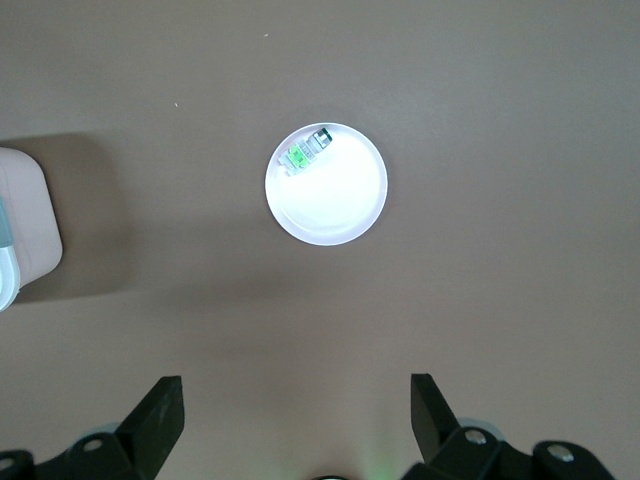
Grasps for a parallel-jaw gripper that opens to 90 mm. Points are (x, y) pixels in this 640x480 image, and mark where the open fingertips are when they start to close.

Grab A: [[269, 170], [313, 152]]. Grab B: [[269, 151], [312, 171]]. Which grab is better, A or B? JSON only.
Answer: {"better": "B", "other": "too_narrow"}

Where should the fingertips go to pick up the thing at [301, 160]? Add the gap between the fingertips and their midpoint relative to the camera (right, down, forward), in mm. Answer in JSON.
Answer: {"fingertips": [[261, 198], [285, 193]], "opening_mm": 37, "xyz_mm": [-76, -70, 602]}

